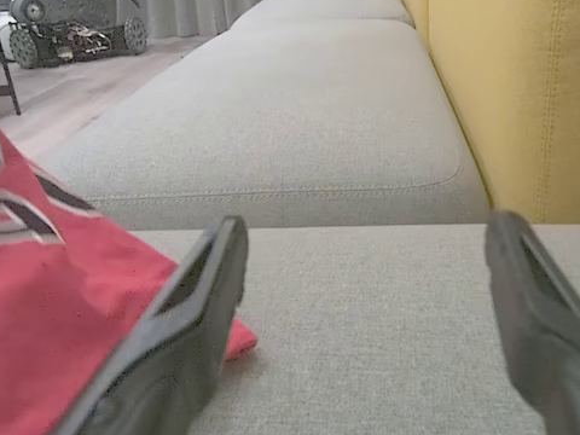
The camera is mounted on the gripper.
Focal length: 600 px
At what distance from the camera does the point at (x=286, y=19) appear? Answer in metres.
About 1.705 metres.
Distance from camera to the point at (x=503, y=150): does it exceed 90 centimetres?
no
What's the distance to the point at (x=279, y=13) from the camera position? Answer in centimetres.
Estimated at 183.8 centimetres.
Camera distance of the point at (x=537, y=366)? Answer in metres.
Maybe 0.079 metres.
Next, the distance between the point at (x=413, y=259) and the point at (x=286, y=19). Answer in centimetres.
I'd say 144.0 centimetres.
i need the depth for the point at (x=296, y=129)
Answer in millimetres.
Looks like 723 millimetres.
